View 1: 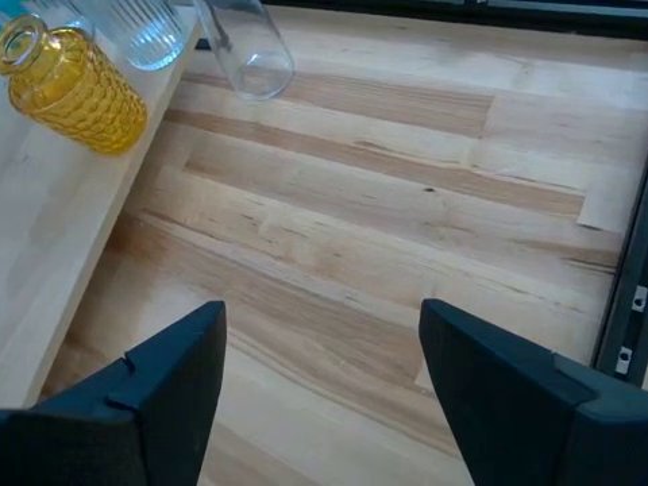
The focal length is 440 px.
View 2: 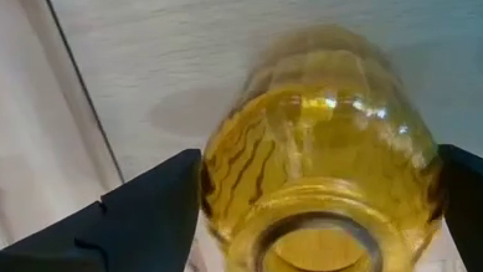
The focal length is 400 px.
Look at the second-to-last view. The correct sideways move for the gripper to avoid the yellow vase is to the right.
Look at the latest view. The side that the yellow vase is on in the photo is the right.
